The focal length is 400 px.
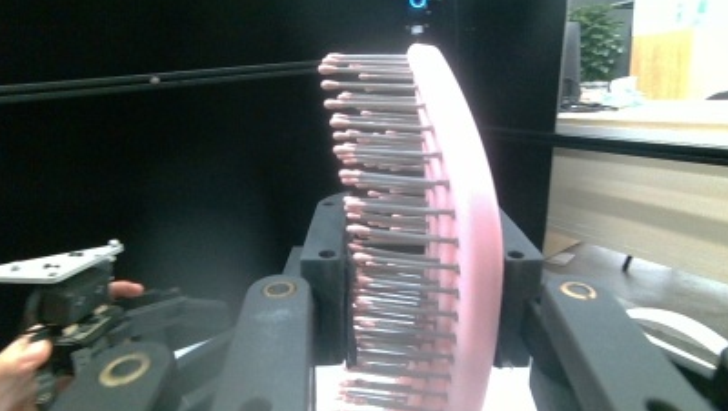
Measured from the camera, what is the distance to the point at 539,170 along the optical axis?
129.4cm

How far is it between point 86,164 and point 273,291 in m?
1.23

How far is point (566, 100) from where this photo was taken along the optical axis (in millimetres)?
1854

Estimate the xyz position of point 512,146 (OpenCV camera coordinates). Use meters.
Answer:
(0.512, -0.204, 1.353)

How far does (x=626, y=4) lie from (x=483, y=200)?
16.264ft

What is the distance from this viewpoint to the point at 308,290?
7.1 centimetres

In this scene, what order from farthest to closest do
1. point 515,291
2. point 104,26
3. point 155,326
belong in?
point 104,26 > point 155,326 > point 515,291

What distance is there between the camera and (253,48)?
3.973 feet

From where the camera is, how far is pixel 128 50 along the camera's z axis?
3.443ft

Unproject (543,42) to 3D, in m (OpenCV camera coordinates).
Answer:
(0.551, -0.501, 1.196)

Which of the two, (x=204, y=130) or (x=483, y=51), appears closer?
(x=204, y=130)

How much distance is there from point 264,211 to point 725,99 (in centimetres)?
182.4

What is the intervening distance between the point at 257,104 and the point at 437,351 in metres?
1.28

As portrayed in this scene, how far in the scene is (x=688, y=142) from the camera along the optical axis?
2.964 ft

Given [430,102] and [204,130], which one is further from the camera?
[204,130]

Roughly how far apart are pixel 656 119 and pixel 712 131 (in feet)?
0.65

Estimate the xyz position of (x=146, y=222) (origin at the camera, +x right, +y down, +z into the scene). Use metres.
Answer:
(-0.631, 0.050, 1.153)

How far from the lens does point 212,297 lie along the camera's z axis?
4.238 ft

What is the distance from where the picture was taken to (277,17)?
1.23m

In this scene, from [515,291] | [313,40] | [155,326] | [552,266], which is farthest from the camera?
[552,266]

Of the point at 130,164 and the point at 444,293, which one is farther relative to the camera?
the point at 130,164

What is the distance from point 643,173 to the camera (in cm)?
132.6

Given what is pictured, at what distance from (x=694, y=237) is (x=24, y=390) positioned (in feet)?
5.28
